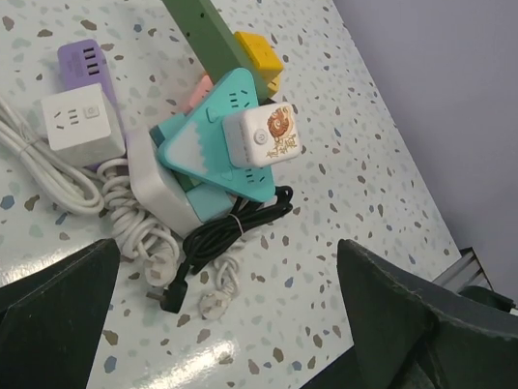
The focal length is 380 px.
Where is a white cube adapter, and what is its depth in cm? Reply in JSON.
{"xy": [261, 134], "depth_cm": 35.4}
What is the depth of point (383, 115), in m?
0.835
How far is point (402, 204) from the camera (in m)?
0.750
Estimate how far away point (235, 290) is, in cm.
46.0
